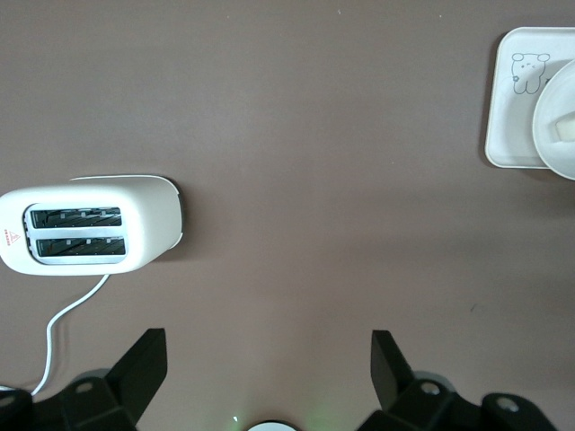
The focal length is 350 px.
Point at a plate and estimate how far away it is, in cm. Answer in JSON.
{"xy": [555, 103], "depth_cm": 57.3}
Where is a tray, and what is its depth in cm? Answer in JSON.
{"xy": [532, 53], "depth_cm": 55.9}
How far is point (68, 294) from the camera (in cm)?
67.1
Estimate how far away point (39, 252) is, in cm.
50.1
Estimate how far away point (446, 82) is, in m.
0.577
